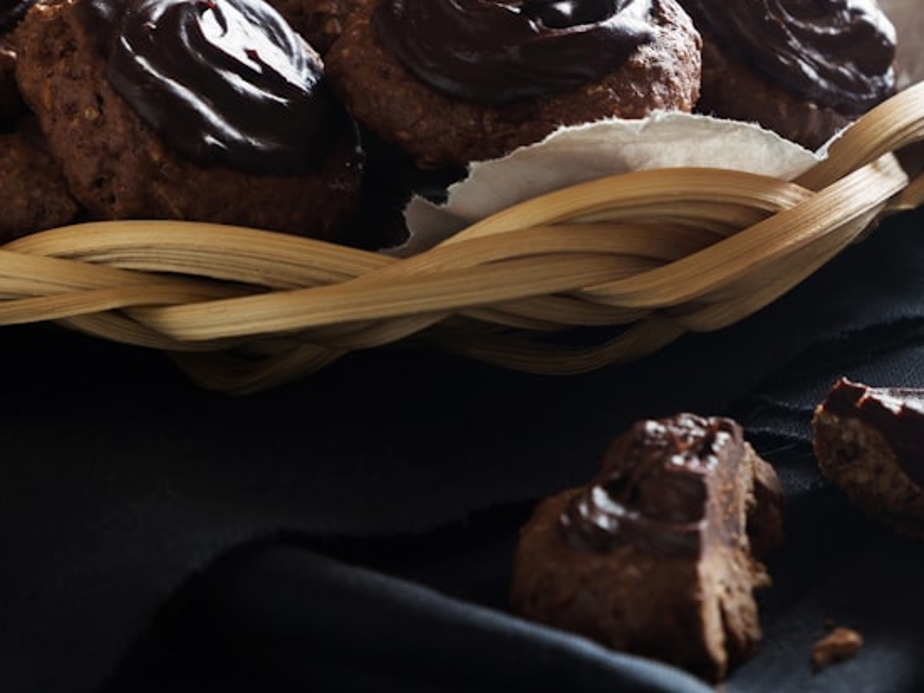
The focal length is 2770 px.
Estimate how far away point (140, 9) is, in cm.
44.7
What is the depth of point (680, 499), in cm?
40.2
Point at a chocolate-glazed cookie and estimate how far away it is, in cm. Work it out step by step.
Location: (513, 49)
Edges: (329, 76), (691, 26)
Span in pixels = √((691 − 329)² + (76 − 26)²) = 365 px
True span ≈ 5.9 cm
Distance = focal length × true span ÷ span in pixels = 2770 × 5.9 ÷ 365 = 44.8 cm
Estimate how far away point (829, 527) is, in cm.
43.3
